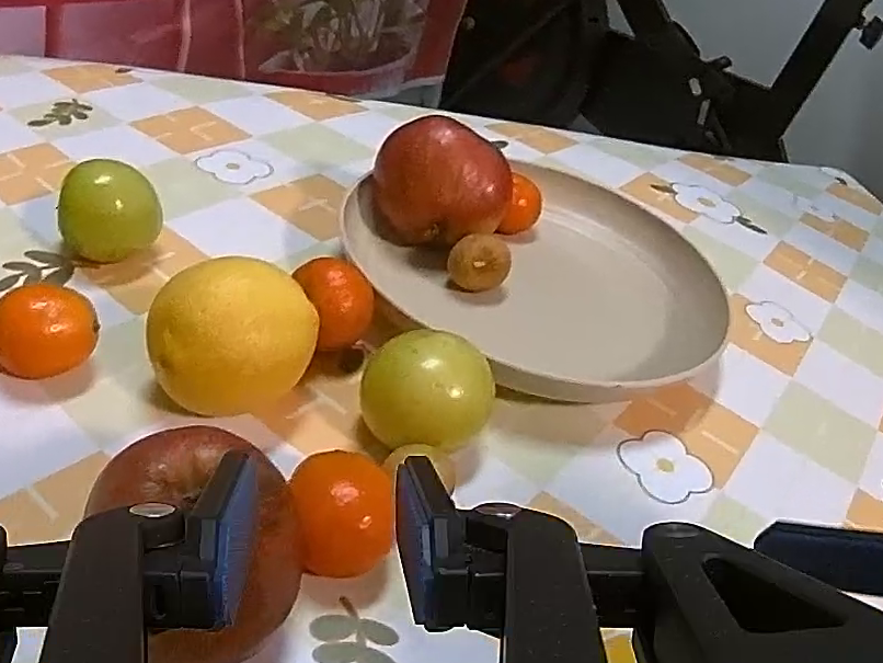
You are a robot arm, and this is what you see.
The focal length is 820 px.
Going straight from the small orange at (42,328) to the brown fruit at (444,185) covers 0.193 m.
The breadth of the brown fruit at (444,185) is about 0.067 m.
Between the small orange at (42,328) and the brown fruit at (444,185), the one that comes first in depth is the small orange.
